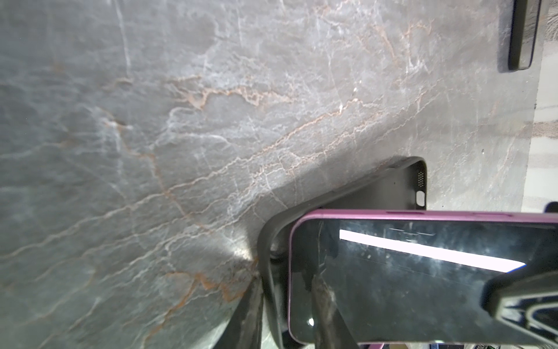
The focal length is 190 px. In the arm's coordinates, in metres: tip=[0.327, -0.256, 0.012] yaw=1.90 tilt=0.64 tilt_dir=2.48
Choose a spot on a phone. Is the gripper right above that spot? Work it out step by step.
Phone: pixel (405, 267)
Where the gripper would land: (283, 284)
Offset right in the image ≈ 0.051 m
Offset up in the image ≈ 0.008 m
Image right, in the arm's axes = (cos(yaw), sin(yaw)) = (cos(1.90), sin(1.90)) = (-0.323, 0.946)
Image up, in the arm's axes = (-sin(yaw), cos(yaw)) = (-0.946, -0.323)
Move = offset right * image right + offset up * image up = 0.051 * (-0.323, 0.946) + 0.008 * (-0.946, -0.323) = (-0.024, 0.046) m
Goal = tip + move = (0.327, -0.256) + (-0.024, 0.046) = (0.303, -0.210) m
Distance to move = sqrt((-0.024)^2 + 0.046^2) = 0.052 m
Lined up (within 0.02 m)? 0.052 >= 0.02, so no
